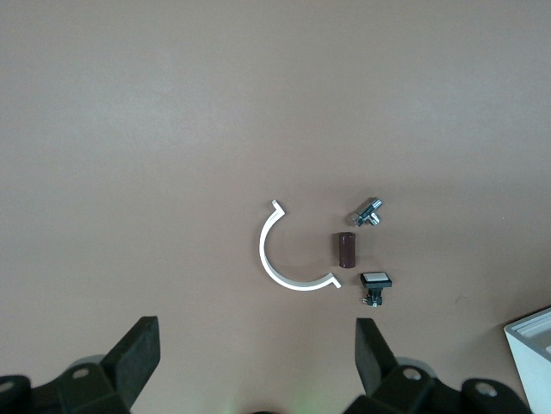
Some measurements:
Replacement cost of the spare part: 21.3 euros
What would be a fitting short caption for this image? Small parts below a robot gripper
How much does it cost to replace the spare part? Replacing the spare part costs 21.3 euros.
Quick one: depth of the black-and-white switch at (375, 285) (centimetres)? Roughly is fine. 60
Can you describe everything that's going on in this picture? A plain greyish-beige surface is seen from above, with a few small items grouped near the middle: a white curved piece, a dark brown cylinder, a metallic fitting and a black part with a pale top. Two black gripper fingers reach in from the bottom edge. Part of a pale, box-like container shows at the lower right.
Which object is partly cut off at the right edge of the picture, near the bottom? It is a pale, box-like container.
